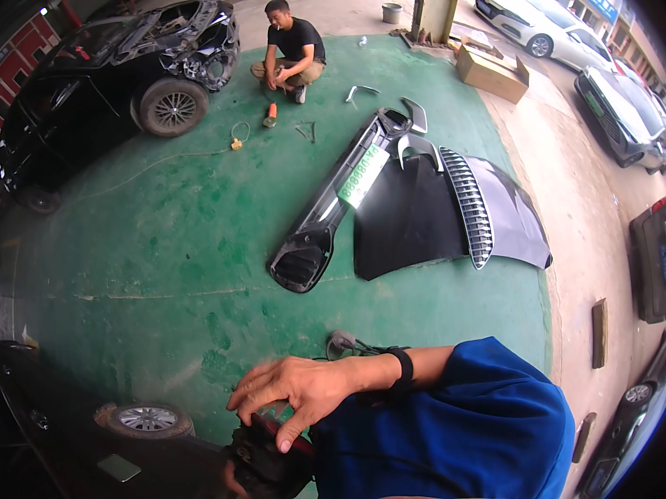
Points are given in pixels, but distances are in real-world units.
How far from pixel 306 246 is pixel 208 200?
2.638 feet

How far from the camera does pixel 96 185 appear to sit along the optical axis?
1.537 meters

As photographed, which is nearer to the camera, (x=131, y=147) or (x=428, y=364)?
(x=428, y=364)

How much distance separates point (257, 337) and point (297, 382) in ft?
4.065

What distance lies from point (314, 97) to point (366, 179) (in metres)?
0.965

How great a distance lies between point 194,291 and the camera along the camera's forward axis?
145.5 cm

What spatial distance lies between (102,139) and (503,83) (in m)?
3.650

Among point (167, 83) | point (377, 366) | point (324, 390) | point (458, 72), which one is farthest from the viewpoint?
point (458, 72)

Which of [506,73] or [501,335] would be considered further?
[506,73]

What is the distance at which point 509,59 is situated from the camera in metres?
1.725

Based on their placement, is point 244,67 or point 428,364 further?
point 244,67

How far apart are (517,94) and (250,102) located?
2554 millimetres

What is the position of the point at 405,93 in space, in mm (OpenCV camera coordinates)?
(630, -1287, 1792)

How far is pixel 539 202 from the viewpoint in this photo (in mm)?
1584

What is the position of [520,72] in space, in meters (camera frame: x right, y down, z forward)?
(1.884, -1.662, 1.505)

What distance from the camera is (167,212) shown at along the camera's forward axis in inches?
62.94

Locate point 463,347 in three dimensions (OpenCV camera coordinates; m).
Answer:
(0.201, 0.150, 0.332)

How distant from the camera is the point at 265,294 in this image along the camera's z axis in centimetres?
146.3

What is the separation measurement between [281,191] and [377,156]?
0.648 m

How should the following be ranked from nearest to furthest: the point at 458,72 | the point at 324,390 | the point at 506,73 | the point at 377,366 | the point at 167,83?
the point at 324,390 < the point at 377,366 < the point at 167,83 < the point at 506,73 < the point at 458,72

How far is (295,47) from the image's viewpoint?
1.544 m

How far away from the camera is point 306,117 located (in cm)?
176.2

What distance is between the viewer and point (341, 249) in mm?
1496
